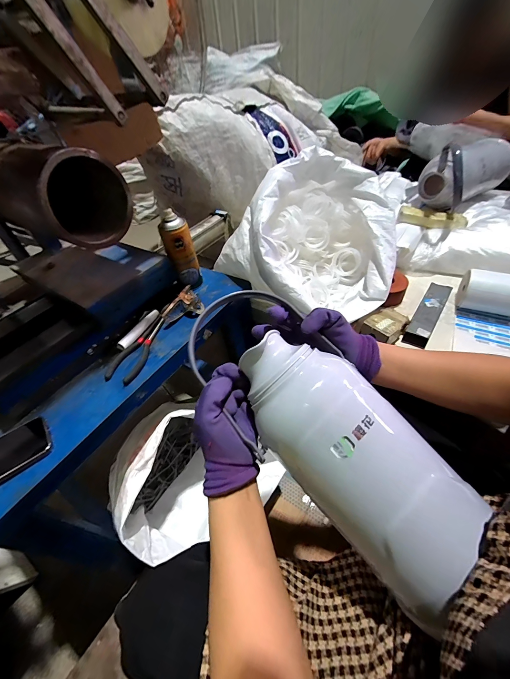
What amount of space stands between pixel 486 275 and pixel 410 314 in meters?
0.161

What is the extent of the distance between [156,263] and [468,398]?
1.908ft

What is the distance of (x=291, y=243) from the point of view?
2.156 feet

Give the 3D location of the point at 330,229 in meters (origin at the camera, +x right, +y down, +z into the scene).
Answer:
(0.186, -0.271, 0.679)

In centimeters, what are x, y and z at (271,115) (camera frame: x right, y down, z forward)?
(5.1, -68.8, 84.9)

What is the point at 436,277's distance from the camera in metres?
0.726

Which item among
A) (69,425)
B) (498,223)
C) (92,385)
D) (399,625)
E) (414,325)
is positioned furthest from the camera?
(498,223)

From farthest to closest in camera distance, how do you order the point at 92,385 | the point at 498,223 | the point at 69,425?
the point at 498,223
the point at 92,385
the point at 69,425

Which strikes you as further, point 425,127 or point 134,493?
point 425,127

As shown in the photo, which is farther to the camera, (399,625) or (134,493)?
(134,493)

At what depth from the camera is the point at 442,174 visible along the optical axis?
0.737 m

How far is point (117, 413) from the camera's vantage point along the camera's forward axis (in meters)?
0.491

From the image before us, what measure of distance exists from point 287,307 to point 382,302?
29.9 centimetres

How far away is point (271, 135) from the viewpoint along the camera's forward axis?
82.6cm

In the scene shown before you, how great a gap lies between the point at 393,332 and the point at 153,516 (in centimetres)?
75.0

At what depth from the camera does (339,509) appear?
293mm

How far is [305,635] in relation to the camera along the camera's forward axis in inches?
12.11

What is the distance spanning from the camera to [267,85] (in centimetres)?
93.6

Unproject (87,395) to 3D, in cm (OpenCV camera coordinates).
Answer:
(-30.3, 10.2, 50.1)

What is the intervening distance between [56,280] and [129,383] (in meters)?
0.277

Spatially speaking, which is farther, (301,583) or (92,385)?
(92,385)

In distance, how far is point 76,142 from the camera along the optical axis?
56.0cm

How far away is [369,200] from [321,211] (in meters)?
0.109
